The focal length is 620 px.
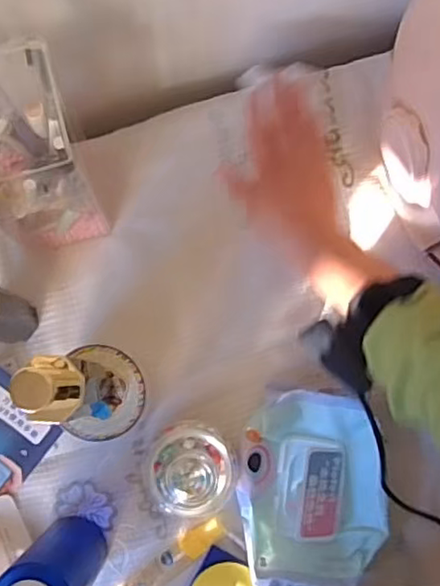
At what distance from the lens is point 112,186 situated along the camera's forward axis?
0.64 meters

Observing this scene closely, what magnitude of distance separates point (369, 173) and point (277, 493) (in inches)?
12.50

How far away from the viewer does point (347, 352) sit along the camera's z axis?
1.640 feet

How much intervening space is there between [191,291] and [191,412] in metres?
0.12

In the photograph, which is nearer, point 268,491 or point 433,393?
point 433,393

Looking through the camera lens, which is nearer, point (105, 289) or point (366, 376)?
point (366, 376)

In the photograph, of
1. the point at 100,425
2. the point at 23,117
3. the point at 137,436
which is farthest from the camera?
the point at 137,436

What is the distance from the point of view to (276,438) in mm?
595

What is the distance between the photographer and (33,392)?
377mm

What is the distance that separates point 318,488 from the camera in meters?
0.56

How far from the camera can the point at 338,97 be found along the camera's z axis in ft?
2.13

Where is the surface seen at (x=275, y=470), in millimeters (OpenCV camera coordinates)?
(54, 170, 588)

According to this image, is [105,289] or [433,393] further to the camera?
[105,289]

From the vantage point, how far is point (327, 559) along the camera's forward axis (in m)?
0.57

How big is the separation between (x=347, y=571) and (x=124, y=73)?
0.51 meters

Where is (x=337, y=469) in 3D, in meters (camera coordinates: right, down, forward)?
(0.109, 0.164, 0.572)

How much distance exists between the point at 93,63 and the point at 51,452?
1.198ft

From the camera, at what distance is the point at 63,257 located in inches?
24.27

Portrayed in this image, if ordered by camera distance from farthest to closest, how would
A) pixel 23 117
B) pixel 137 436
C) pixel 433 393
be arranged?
pixel 137 436 → pixel 23 117 → pixel 433 393

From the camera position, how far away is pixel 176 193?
0.62 metres

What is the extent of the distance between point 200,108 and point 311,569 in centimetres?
45.1

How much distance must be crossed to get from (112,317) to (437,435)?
32.5cm

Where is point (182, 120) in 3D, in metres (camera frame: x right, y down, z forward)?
(-0.037, -0.164, 0.634)
